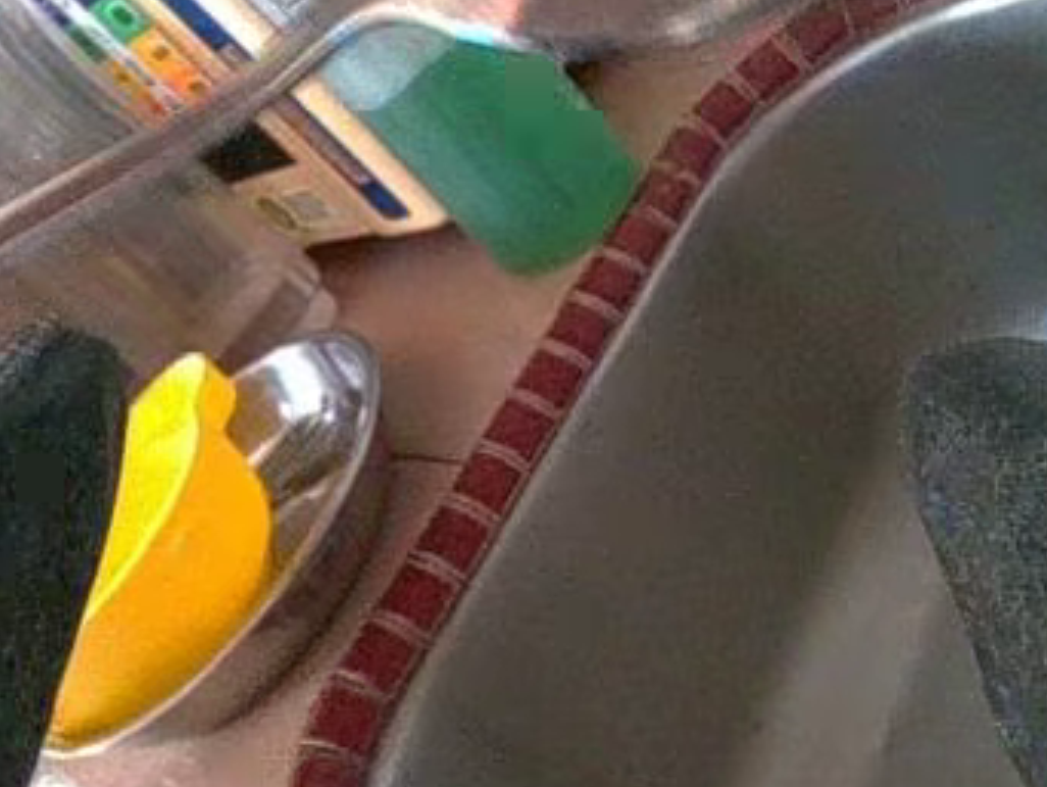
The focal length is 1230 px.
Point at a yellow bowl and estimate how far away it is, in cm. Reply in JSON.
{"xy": [185, 558], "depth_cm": 34.2}
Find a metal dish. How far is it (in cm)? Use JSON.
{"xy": [307, 396], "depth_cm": 41.0}
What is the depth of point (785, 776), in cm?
38.4
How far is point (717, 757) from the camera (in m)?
0.381
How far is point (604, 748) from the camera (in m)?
0.359
